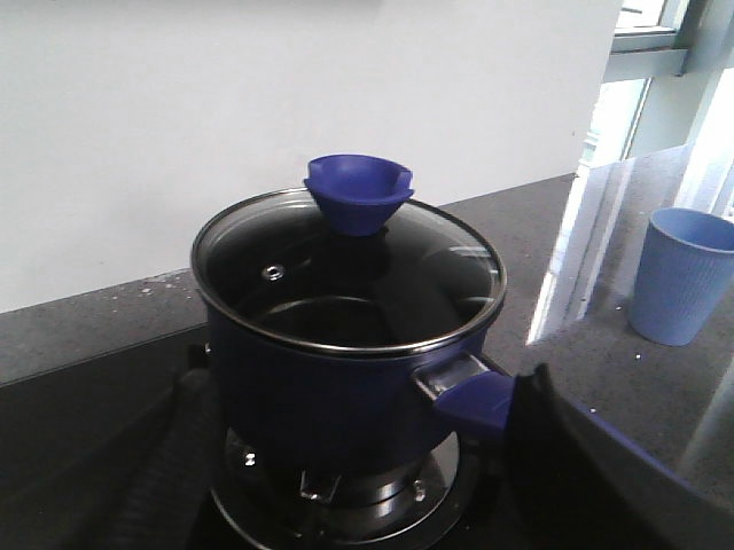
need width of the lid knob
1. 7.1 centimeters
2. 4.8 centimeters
2.
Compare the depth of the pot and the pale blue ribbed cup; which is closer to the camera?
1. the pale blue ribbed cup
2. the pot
2.
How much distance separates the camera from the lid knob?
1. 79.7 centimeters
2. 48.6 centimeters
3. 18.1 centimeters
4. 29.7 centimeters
4.
